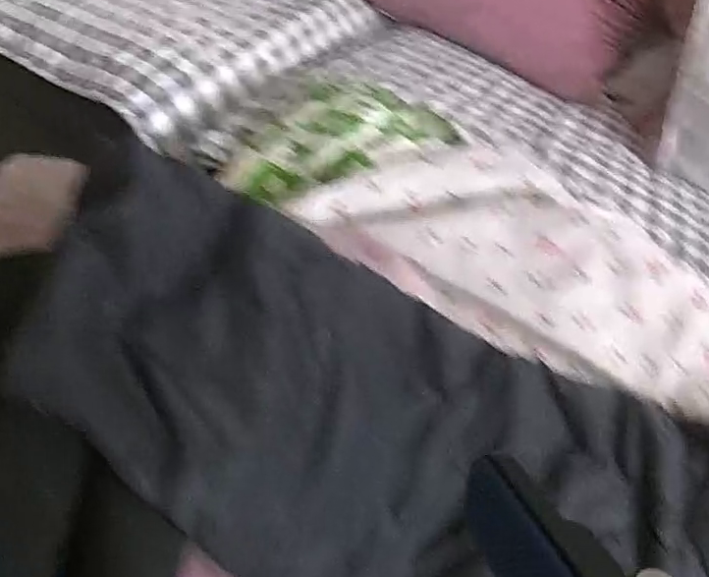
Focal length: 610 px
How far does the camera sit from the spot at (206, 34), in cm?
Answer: Close to 60.5 cm.
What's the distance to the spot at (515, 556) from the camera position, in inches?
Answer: Approximately 3.6 in.
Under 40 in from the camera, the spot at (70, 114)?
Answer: yes
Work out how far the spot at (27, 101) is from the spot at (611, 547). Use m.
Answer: Around 0.683 m, point to point.
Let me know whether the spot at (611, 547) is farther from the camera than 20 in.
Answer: no
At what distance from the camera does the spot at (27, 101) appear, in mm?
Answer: It's roughly 584 mm from the lens.
